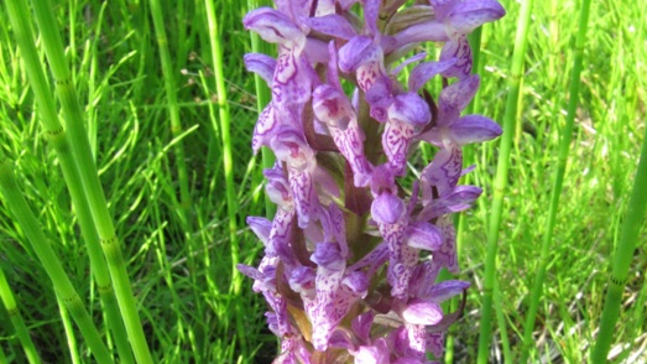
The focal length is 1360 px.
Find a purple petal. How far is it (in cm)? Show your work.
Pixel: (469, 13)
Edges: (436, 16), (502, 9)
Apparent span = √((502 − 436)² + (16 − 9)²) = 66 px
Real span ≈ 1.3 cm
Depth = focal length × real span / apparent span = 1360 × 1.3 / 66 = 26.8 cm
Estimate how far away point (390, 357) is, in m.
0.293
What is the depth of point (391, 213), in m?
0.267
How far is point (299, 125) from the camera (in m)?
0.271
